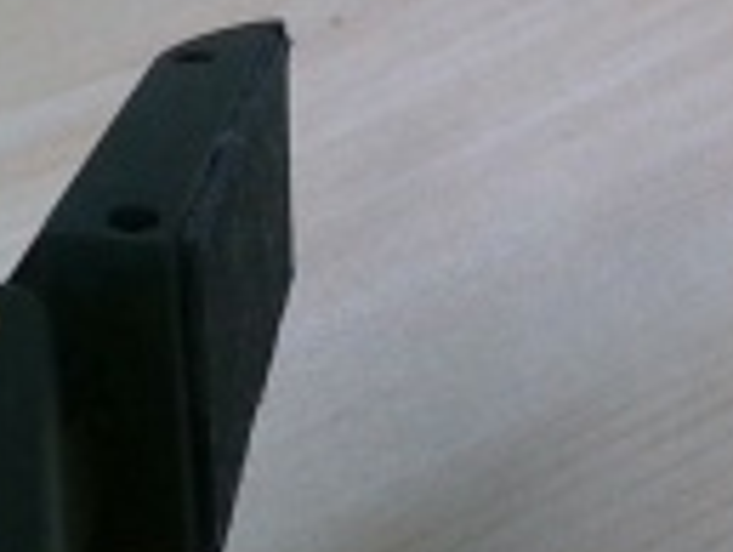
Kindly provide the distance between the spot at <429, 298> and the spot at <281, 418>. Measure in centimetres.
My estimate is 2.2 centimeters.
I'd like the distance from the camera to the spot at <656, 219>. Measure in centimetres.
The camera is 15.0 centimeters from the spot at <656, 219>.
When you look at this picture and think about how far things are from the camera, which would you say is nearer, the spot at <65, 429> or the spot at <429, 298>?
Closer: the spot at <65, 429>
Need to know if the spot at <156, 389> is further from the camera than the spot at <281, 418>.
Nope.
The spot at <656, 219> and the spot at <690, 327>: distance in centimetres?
Roughly 1.5 centimeters in a straight line.
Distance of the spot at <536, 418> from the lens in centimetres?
Estimated at 14.0 centimeters.
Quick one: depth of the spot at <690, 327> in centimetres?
Somewhere near 14.3 centimeters.
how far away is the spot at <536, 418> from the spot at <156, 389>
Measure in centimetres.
My estimate is 6.8 centimeters.
